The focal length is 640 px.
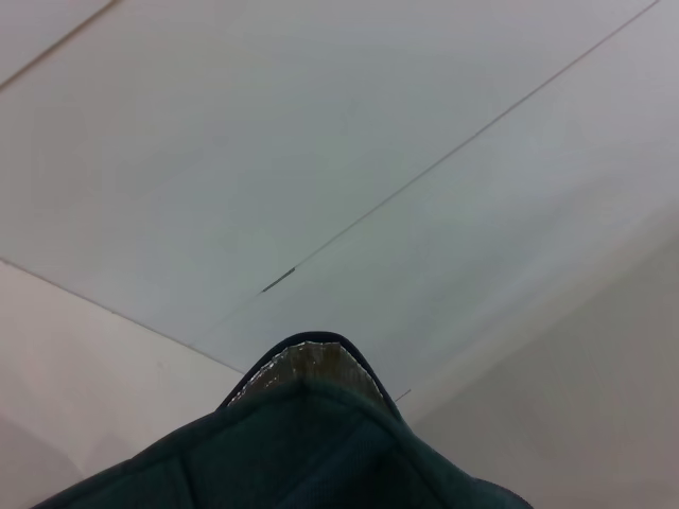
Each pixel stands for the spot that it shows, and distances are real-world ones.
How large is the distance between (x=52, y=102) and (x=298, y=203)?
25.9cm

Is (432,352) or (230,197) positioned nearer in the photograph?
(230,197)

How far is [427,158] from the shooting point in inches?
26.20

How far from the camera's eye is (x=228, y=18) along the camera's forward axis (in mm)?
410

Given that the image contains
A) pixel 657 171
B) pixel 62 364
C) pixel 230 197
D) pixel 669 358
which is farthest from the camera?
pixel 669 358

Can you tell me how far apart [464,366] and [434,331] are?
0.372 m

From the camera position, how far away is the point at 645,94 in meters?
0.828

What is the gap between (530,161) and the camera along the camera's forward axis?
802mm

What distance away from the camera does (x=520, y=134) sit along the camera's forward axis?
73.2 centimetres

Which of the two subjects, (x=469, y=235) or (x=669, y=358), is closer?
(x=469, y=235)

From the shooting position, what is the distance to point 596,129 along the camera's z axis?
835mm

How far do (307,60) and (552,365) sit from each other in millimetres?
1331

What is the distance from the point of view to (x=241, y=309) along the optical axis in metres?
0.710

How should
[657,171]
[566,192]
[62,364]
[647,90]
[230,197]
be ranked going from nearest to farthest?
[62,364] < [230,197] < [647,90] < [566,192] < [657,171]

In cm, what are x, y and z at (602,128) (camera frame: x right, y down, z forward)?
(34.7, -16.6, 84.0)

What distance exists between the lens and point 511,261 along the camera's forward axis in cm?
106.6

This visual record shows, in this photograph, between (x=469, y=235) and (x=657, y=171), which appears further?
(x=657, y=171)

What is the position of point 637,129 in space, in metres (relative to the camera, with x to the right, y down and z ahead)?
(0.423, -0.178, 0.906)

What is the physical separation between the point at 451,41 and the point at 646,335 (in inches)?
50.25

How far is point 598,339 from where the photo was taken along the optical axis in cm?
159.7

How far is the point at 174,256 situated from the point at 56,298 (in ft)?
0.336

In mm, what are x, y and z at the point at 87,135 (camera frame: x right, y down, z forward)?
(-160, -80, 424)

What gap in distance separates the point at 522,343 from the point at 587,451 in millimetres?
286
